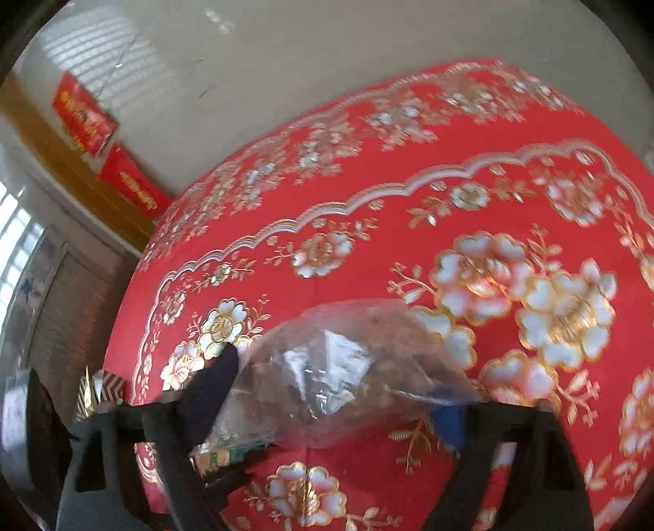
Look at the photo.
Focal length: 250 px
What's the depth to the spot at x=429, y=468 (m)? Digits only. 0.085
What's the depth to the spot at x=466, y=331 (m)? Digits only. 0.111
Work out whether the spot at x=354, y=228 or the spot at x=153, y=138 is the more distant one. spot at x=153, y=138
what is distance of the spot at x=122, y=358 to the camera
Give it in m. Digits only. 0.296
